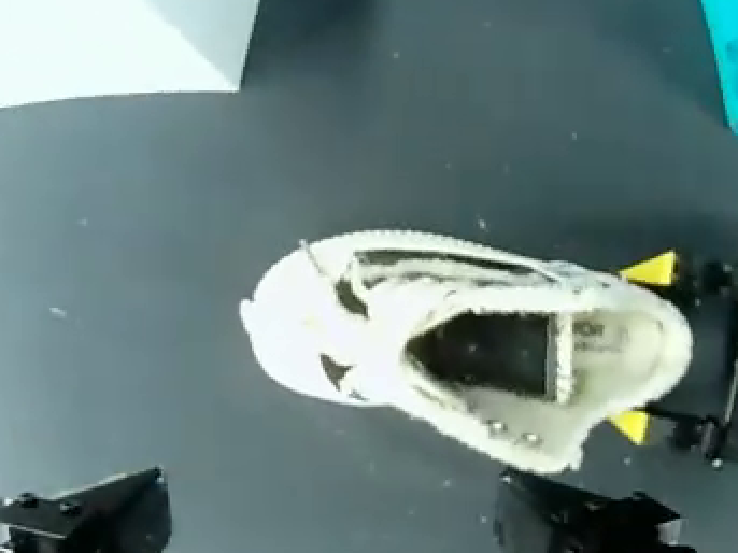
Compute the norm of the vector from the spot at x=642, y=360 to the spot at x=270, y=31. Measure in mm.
329 millimeters
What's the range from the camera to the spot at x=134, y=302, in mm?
293 millimeters
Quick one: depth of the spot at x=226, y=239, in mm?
288 millimeters
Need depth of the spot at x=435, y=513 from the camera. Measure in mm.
286 millimeters
